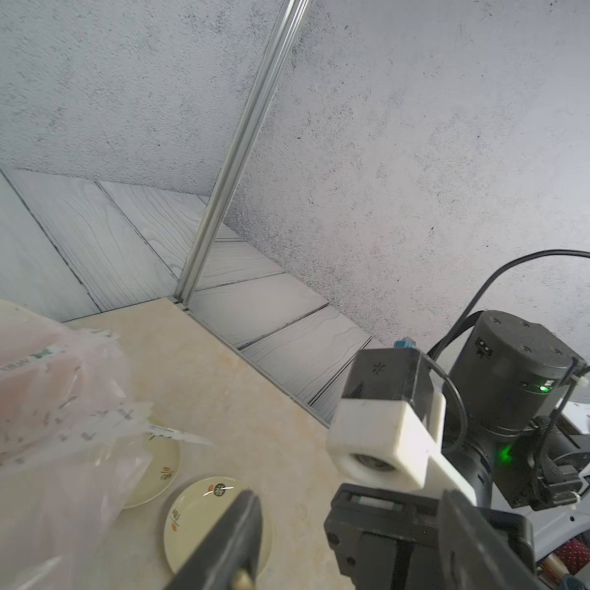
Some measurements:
measured fingertip distance to the pinkish plastic bag seen at (49,431) (cm): 23.6
